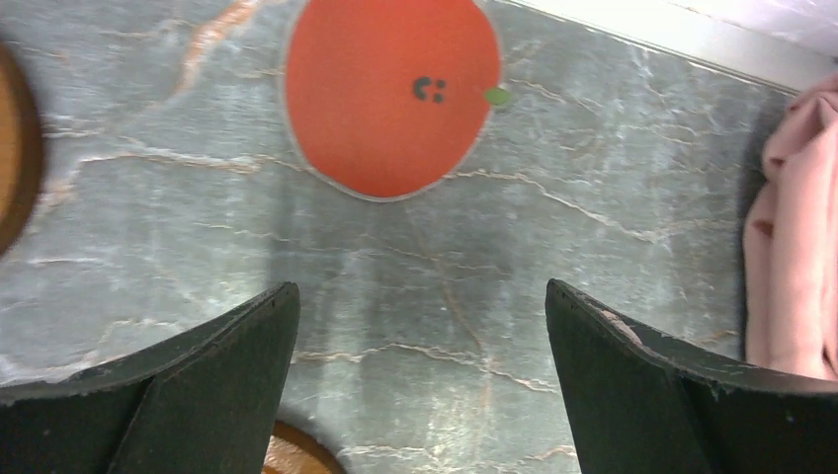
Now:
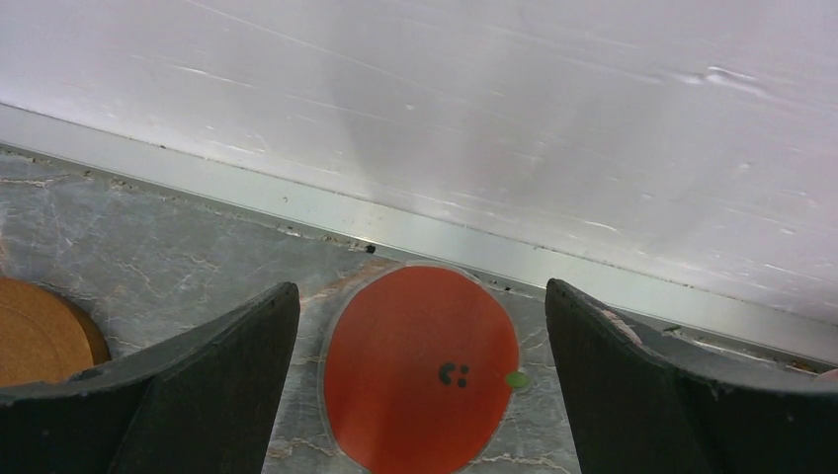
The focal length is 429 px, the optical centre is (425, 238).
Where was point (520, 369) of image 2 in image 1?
[501, 85]
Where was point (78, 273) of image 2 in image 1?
out of view
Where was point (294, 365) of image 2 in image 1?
[250, 79]
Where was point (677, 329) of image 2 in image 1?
[670, 58]
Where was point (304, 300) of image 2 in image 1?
[250, 2]
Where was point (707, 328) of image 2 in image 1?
[701, 58]
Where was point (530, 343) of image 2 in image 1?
[513, 58]
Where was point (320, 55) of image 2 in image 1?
out of view
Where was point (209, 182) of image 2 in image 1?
out of view
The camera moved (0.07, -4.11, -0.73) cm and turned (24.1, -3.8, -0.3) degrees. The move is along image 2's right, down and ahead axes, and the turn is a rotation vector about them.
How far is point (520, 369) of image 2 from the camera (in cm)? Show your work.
In image 1: (501, 85)
Lens distortion: small
With the camera's turn undone = (501, 85) rotated by (-24.1, 3.8, 0.3) degrees = (526, 271)
Shift in y = 271 - 369 = -98 px
Pixels from centre = 271 - 238 = 33 px
Depth = (focal length × move down - pixels from centre × move ahead) / shift = (429 × (-4.11) - 33 × (-0.73)) / (-98) = (-1763.19 - (-24.09)) / (-98) = -1739.1 / (-98) = 17.7 cm
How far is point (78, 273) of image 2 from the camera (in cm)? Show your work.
In image 1: out of view, so can't triangulate
Estimated depth ≈ 18.0 cm
